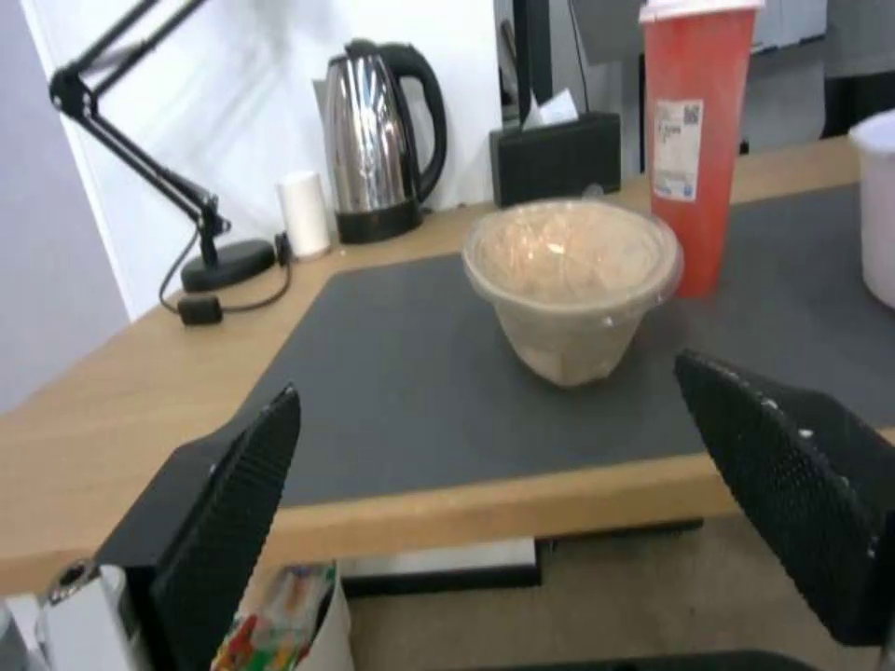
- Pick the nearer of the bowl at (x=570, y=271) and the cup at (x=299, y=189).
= bowl
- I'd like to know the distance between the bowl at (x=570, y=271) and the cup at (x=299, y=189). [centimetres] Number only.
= 47.5
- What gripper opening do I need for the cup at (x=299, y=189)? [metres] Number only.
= 0.064
